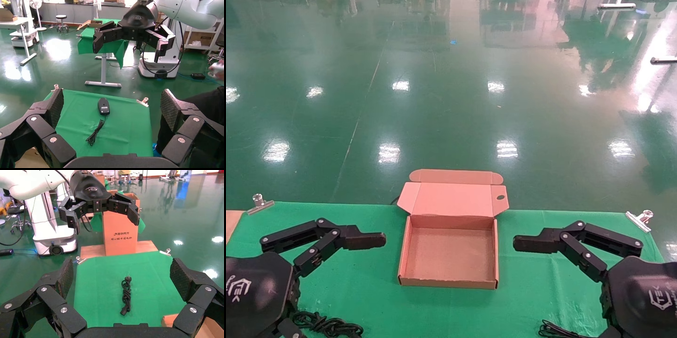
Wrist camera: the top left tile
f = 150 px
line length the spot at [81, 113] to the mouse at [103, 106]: 144 mm
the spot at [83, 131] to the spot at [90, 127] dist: 47 mm
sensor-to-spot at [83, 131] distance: 811 mm
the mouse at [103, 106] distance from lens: 942 mm
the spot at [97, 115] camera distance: 919 mm
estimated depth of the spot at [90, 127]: 837 mm
